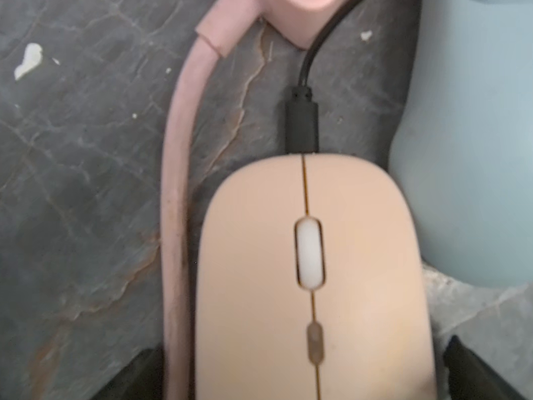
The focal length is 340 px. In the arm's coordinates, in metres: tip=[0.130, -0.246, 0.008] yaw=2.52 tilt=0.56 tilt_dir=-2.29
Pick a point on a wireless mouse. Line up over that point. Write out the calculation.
Wireless mouse: at (314, 311)
Spot straight below the gripper: (303, 362)
Error right in the picture: about 0.002 m
Error up in the picture: about 0.018 m
Picture right, in the arm's axes = (cos(yaw), sin(yaw)) = (cos(2.52), sin(2.52)) = (-0.813, 0.582)
Picture up, in the arm's axes = (-sin(yaw), cos(yaw)) = (-0.582, -0.813)
Move = error right * picture right + error up * picture up = 0.002 * (-0.813, 0.582) + 0.018 * (-0.582, -0.813) = (-0.012, -0.013) m
Target = tip + move = (0.130, -0.246) + (-0.012, -0.013) = (0.118, -0.259) m
Distance to move = sqrt((-0.012)^2 + (-0.013)^2) = 0.018 m
Lined up before the move (within 0.02 m)? 0.018 < 0.02, so yes
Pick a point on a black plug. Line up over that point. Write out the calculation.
Black plug: at (302, 122)
Spot straight below the gripper: (303, 362)
Error right in the picture: about 0.000 m
Error up in the picture: about 0.064 m
Picture right, in the arm's axes = (cos(yaw), sin(yaw)) = (cos(2.52), sin(2.52)) = (-0.813, 0.582)
Picture up, in the arm's axes = (-sin(yaw), cos(yaw)) = (-0.582, -0.813)
Move = error right * picture right + error up * picture up = 0.000 * (-0.813, 0.582) + 0.064 * (-0.582, -0.813) = (-0.037, -0.052) m
Target = tip + move = (0.130, -0.246) + (-0.037, -0.052) = (0.093, -0.298) m
Distance to move = sqrt((-0.037)^2 + (-0.052)^2) = 0.064 m
Lined up before the move (within 0.02 m)? 0.064 >= 0.02, so no
